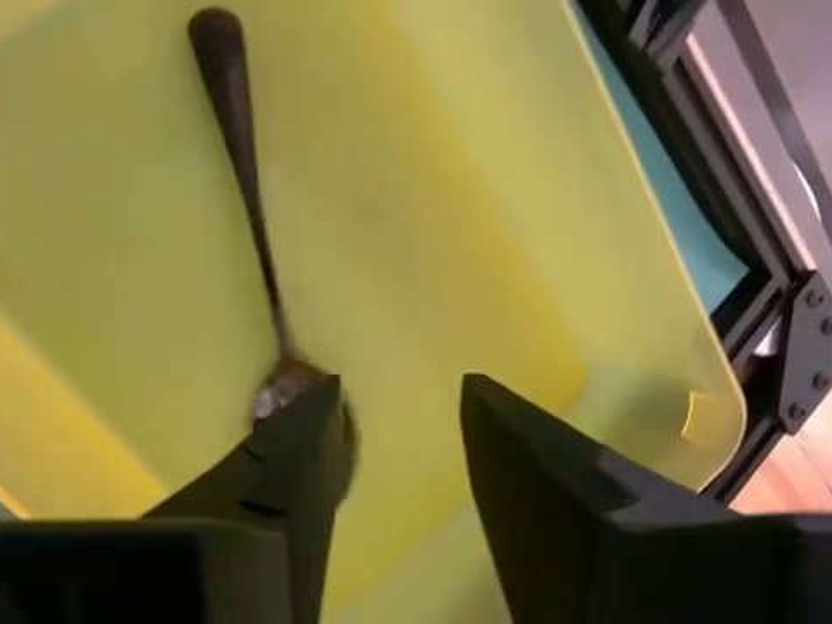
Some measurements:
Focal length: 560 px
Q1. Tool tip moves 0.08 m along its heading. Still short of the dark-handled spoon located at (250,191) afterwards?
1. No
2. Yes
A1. 2. Yes

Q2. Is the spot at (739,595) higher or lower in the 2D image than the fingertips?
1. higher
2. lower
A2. 2. lower

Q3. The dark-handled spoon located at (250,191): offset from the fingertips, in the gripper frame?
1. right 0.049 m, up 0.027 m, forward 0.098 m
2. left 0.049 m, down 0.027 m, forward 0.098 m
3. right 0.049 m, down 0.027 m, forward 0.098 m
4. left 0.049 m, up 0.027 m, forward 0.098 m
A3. 4. left 0.049 m, up 0.027 m, forward 0.098 m

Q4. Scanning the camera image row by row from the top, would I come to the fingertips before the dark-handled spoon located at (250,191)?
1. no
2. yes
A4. 1. no

